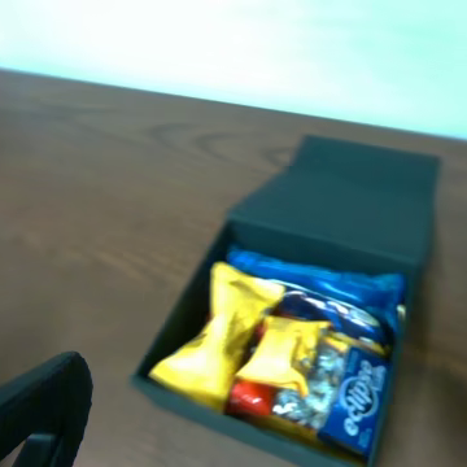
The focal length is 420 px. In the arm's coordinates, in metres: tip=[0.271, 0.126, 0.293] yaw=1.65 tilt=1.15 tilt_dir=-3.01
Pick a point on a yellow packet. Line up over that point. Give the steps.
Yellow packet: at (195, 371)
Spot straight below the gripper: below the picture
Offset right in the picture ≈ -0.100 m
Offset up in the picture ≈ 0.100 m
Picture right, in the arm's axes = (cos(yaw), sin(yaw)) = (cos(1.65), sin(1.65)) = (-0.079, 0.997)
Picture up, in the arm's axes = (-sin(yaw), cos(yaw)) = (-0.997, -0.079)
Move = offset right × picture right + offset up × picture up = -0.100 × (-0.079, 0.997) + 0.100 × (-0.997, -0.079) = (-0.092, -0.108) m
Goal = tip + move = (0.271, 0.126) + (-0.092, -0.108) = (0.179, 0.018) m
Length of the move = √((-0.092)² + (-0.108)²) = 0.142 m
Already lined up (within 0.02 m)? 0.142 ≥ 0.02, so no
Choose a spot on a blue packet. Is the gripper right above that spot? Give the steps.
Blue packet: at (348, 430)
Spot straight below the gripper: below the picture
Offset right in the picture ≈ 0.019 m
Offset up in the picture ≈ 0.058 m
Picture right, in the arm's axes = (cos(yaw), sin(yaw)) = (cos(1.65), sin(1.65)) = (-0.079, 0.997)
Picture up, in the arm's axes = (-sin(yaw), cos(yaw)) = (-0.997, -0.079)
Move = offset right × picture right + offset up × picture up = 0.019 × (-0.079, 0.997) + 0.058 × (-0.997, -0.079) = (-0.059, 0.014) m
Goal = tip + move = (0.271, 0.126) + (-0.059, 0.014) = (0.212, 0.140) m
Length of the move = √((-0.059)² + 0.014²) = 0.061 m
Lined up (within 0.02 m)? 0.061 ≥ 0.02, so no
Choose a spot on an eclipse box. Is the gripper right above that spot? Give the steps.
Eclipse box: at (339, 215)
Spot straight below the gripper: below the picture
Offset right in the picture ≈ 0.027 m
Offset up in the picture ≈ 0.274 m
Picture right, in the arm's axes = (cos(yaw), sin(yaw)) = (cos(1.65), sin(1.65)) = (-0.079, 0.997)
Picture up, in the arm's axes = (-sin(yaw), cos(yaw)) = (-0.997, -0.079)
Move = offset right × picture right + offset up × picture up = 0.027 × (-0.079, 0.997) + 0.274 × (-0.997, -0.079) = (-0.275, 0.005) m
Goal = tip + move = (0.271, 0.126) + (-0.275, 0.005) = (-0.004, 0.131) m
Length of the move = √((-0.275)² + 0.005²) = 0.275 m
Lined up (within 0.02 m)? 0.275 ≥ 0.02, so no
